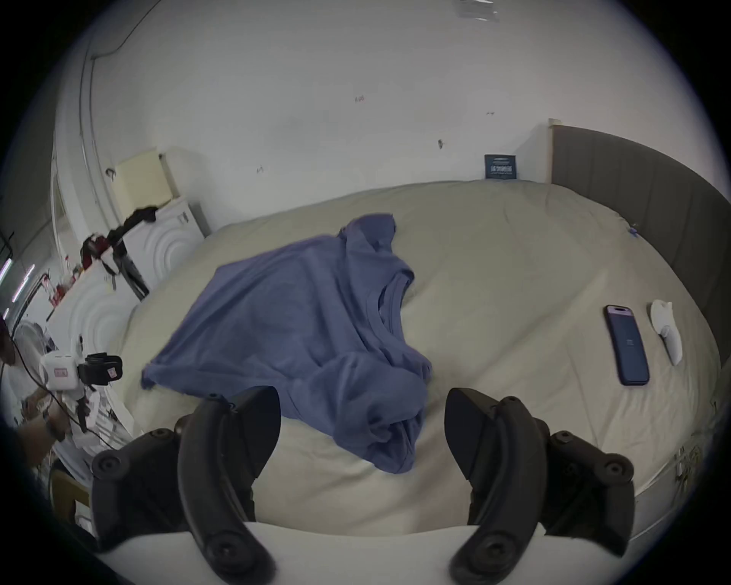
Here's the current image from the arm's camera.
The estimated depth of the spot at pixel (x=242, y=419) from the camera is 0.055m.
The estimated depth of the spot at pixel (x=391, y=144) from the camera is 0.883m.
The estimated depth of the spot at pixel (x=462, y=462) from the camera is 0.065m.
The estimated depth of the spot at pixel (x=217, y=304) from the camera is 0.451m.
